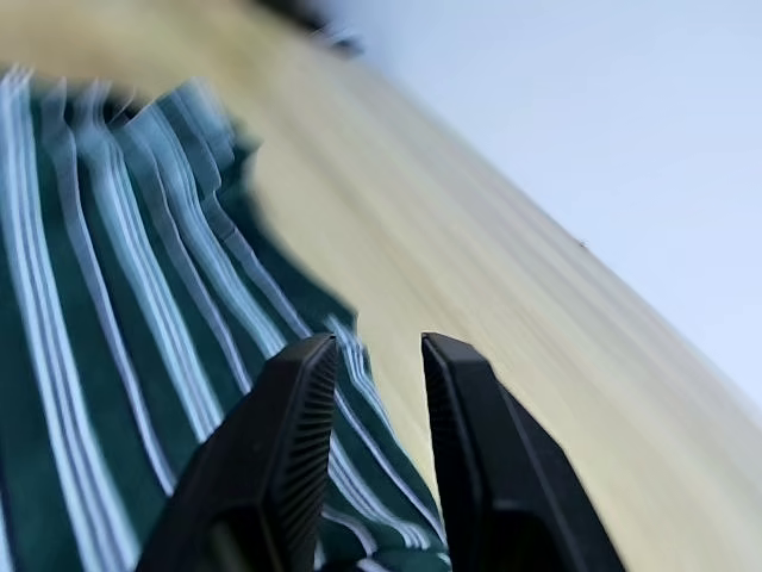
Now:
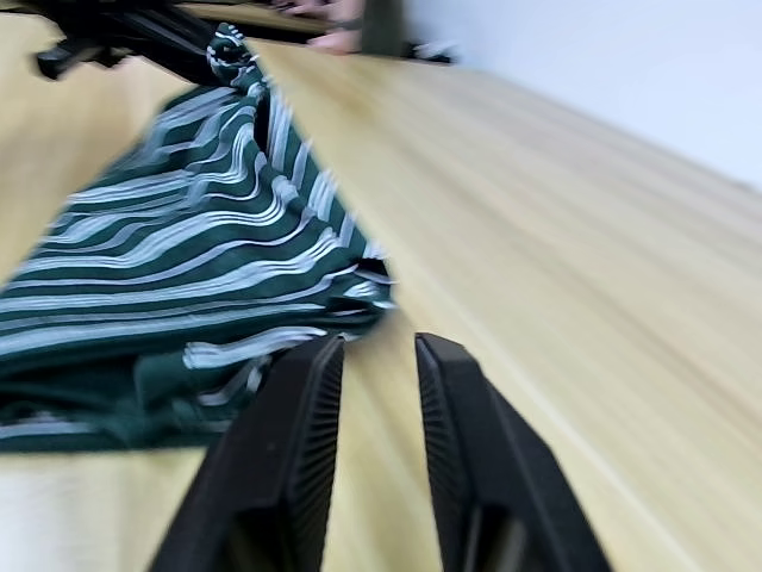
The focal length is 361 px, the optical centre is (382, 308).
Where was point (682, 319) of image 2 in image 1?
[501, 362]
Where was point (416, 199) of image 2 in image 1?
[266, 174]
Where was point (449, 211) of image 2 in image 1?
[304, 199]
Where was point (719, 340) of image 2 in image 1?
[527, 385]
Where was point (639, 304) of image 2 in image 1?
[469, 341]
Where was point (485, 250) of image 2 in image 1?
[333, 256]
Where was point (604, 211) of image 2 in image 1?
[457, 240]
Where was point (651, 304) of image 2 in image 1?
[479, 342]
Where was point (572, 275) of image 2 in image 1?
[416, 301]
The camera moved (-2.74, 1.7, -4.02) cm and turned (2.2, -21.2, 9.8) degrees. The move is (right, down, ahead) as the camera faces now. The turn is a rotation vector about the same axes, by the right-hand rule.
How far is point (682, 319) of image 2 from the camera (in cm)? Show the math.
In image 1: (501, 362)
Lens distortion: small
With the camera's turn undone = (501, 362) rotated by (-2.2, 21.2, -9.8) degrees = (692, 351)
Disparity in y = 351 - 319 = 32 px
Pixels from centre = 351 - 308 = 43 px
Depth = (focal length * move down - pixels from centre * move ahead) / disparity = (361 * 1.7 - 43 * (-4.02)) / 32 = (613.7 - (-172.86)) / 32 = 786.56 / 32 = 24.6 cm
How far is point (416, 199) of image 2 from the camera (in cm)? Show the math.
In image 1: (266, 174)
Lens distortion: small
With the camera's turn undone = (266, 174) rotated by (-2.2, 21.2, -9.8) degrees = (385, 206)
Disparity in x = 385 - 416 = -31 px
Pixels from centre = 385 - 382 = 3 px
Depth = (focal length * move right - pixels from centre * move ahead) / disparity = (361 * (-2.74) - 3 * (-4.02)) / (-31) = (-989.14 - (-12.06)) / (-31) = -977.08 / (-31) = 31.5 cm
